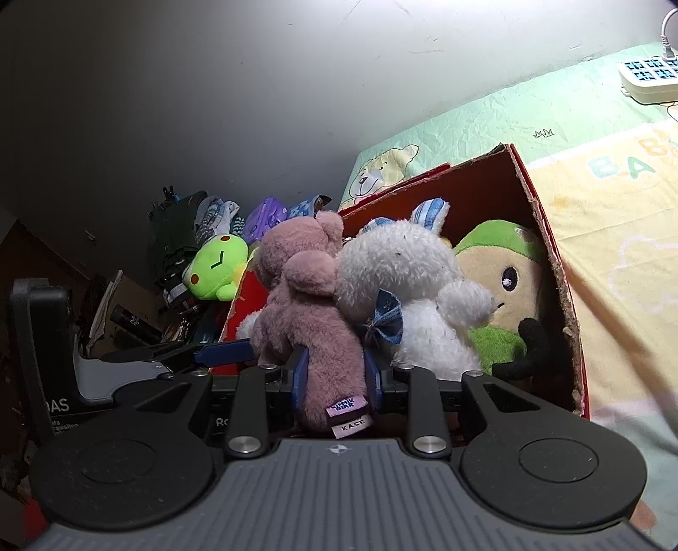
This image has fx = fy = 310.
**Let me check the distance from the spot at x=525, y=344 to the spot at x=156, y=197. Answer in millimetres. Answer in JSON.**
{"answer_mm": 1116}

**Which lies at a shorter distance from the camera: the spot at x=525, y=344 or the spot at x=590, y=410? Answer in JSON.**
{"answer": "spot at x=525, y=344"}

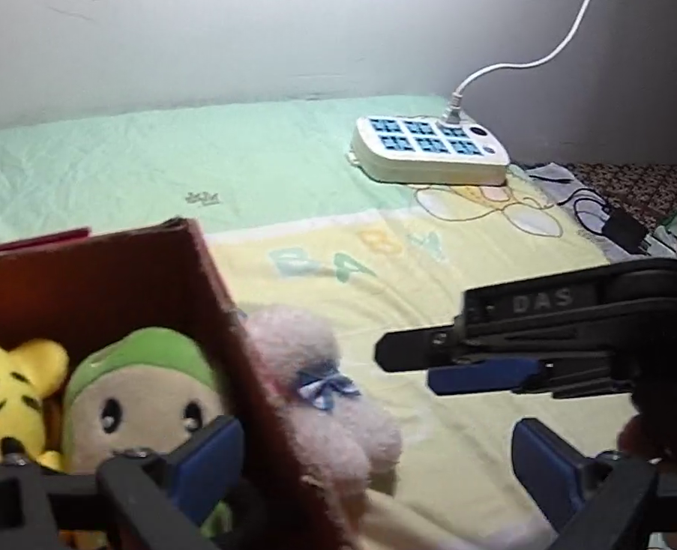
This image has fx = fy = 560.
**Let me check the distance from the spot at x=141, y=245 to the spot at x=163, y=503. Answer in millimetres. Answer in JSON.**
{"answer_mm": 189}

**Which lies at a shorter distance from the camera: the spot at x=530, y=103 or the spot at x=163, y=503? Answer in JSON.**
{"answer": "spot at x=163, y=503"}

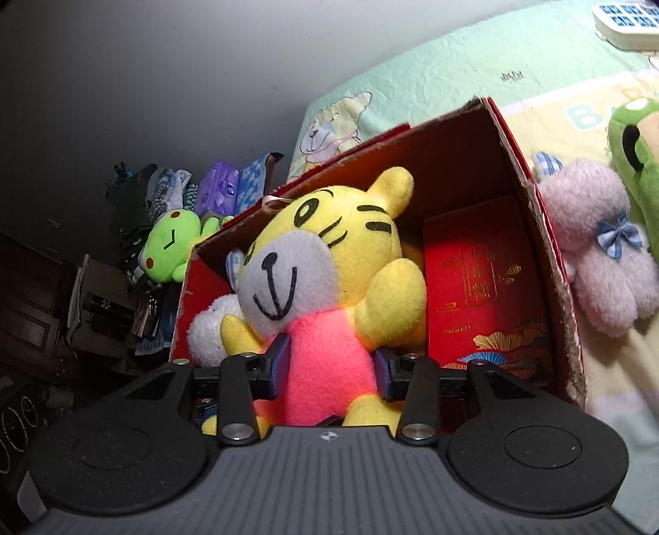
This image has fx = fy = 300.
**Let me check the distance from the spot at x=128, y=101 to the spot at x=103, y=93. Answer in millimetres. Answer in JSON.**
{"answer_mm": 80}

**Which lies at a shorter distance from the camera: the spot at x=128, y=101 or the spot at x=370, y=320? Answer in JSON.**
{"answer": "spot at x=370, y=320"}

